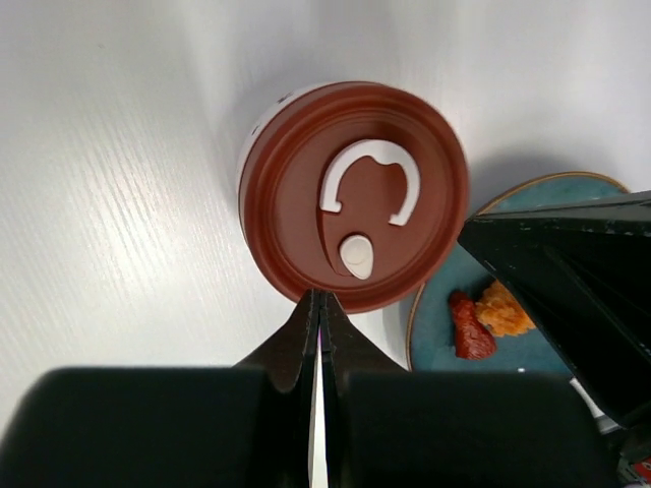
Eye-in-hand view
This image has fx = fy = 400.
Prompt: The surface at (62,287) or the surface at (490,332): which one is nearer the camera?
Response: the surface at (62,287)

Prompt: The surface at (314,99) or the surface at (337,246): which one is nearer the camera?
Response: the surface at (314,99)

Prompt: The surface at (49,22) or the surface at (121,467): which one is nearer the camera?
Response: the surface at (121,467)

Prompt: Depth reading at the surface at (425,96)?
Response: 23.9 centimetres

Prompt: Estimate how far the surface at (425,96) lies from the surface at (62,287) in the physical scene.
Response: 24.0 centimetres

